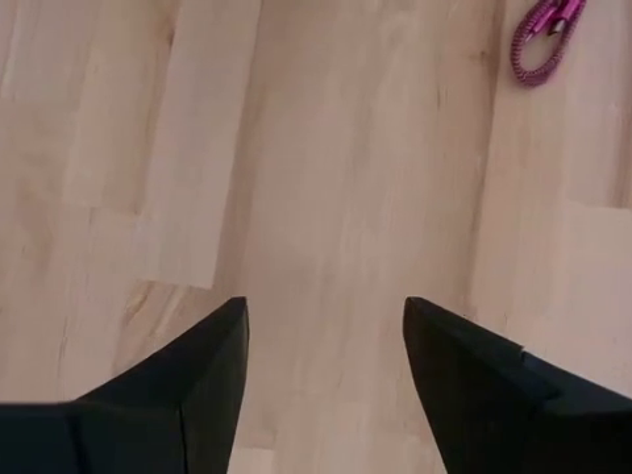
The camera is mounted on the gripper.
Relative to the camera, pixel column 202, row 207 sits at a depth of 23.2 centimeters.
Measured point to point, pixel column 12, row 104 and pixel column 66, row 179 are 5.4 centimeters apart.
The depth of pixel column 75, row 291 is 22.4 centimeters.
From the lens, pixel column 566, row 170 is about 24.4 centimeters away.
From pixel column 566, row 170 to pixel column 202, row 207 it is 20.3 centimeters.
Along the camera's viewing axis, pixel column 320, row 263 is 23.2 centimeters out.
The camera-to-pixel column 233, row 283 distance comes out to 22.9 centimeters.
